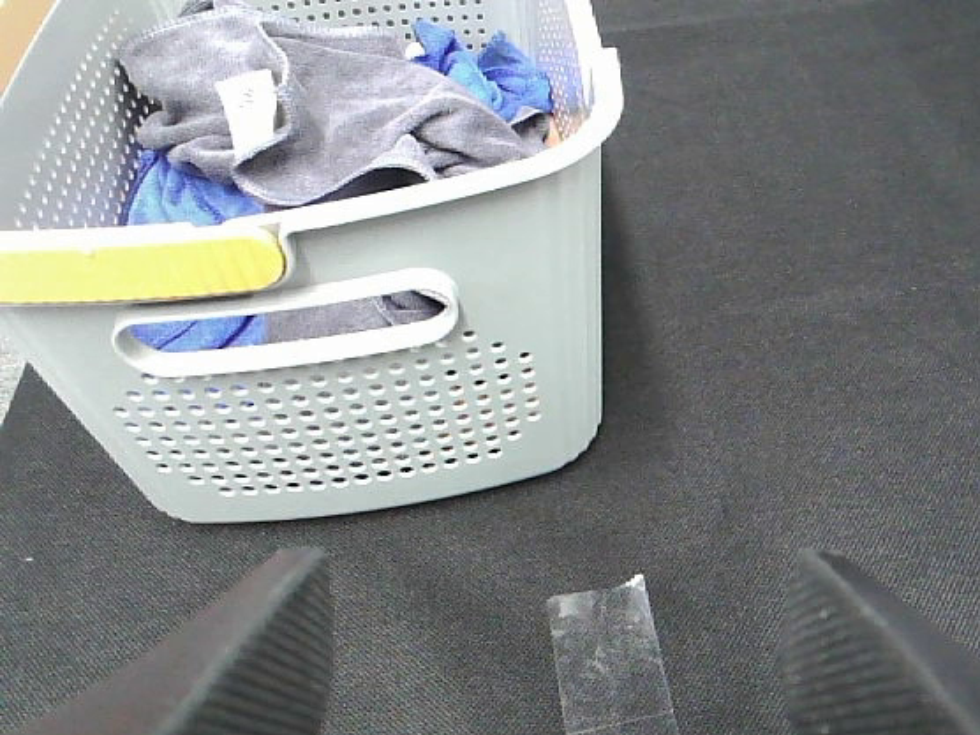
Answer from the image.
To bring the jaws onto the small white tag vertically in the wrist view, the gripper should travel 4.9 cm up.
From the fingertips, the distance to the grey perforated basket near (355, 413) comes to 24.7 cm.
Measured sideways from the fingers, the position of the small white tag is 14.3 cm to the left.
